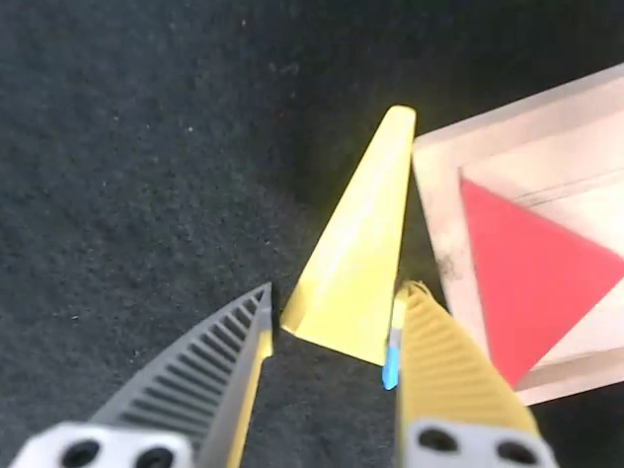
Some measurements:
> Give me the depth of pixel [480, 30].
10.7 cm.
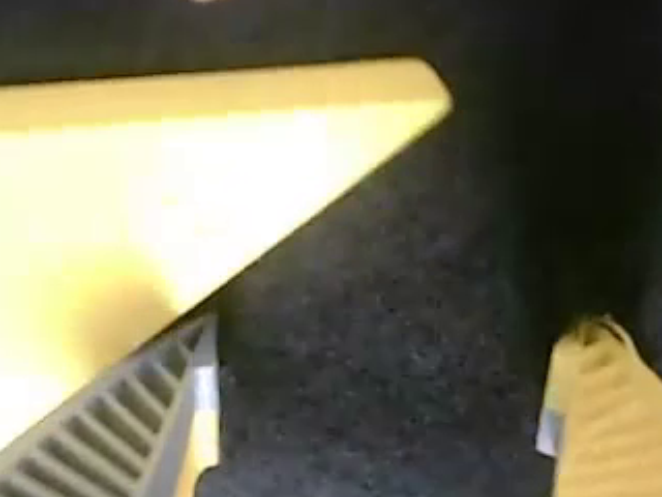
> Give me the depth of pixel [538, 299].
13.4 cm.
